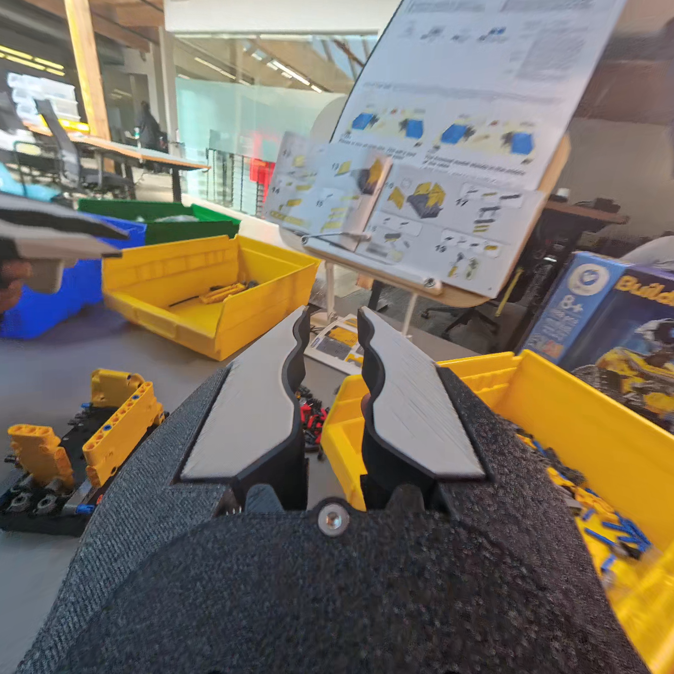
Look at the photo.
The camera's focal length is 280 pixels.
What depth would a depth sensor at the camera report for the blue bin at (x=47, y=310)?
Roughly 0.38 meters from the viewpoint.
I need to know if the surface at (x=252, y=74) is closer than 10 meters to the camera.
yep
Please give distance of the surface at (x=208, y=273) from the blue bin at (x=47, y=310).
I'd say 0.25 meters.
So how far away from us is the surface at (x=180, y=1) in this picture?
That's 4.16 meters.
Is distance camera to the surface at (x=460, y=147) smaller than 0.8 meters?
yep
I'd like to know which is nearer the camera: the surface at (x=623, y=159) or the surface at (x=555, y=202).
The surface at (x=555, y=202) is closer to the camera.
Distance of the surface at (x=40, y=28) relative to the surface at (x=555, y=202)?
My estimate is 7.55 meters.
Give the depth of the surface at (x=208, y=273) relative to the camera.
About 0.57 meters from the camera.
